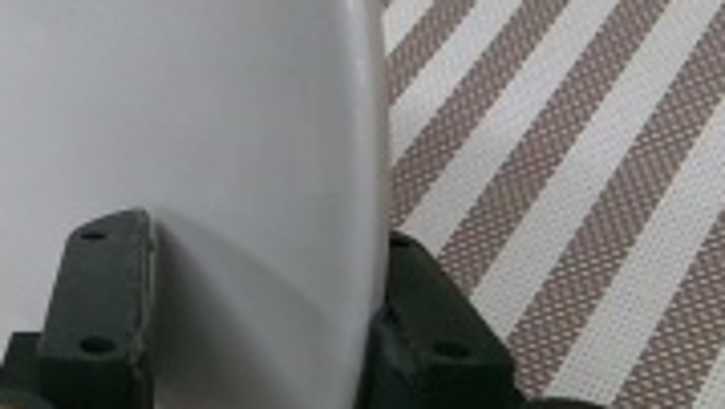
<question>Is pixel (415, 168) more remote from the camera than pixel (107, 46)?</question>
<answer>yes</answer>
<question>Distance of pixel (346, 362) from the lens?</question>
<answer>I'd estimate 8.3 cm.</answer>
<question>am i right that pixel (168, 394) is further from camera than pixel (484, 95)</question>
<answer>no</answer>
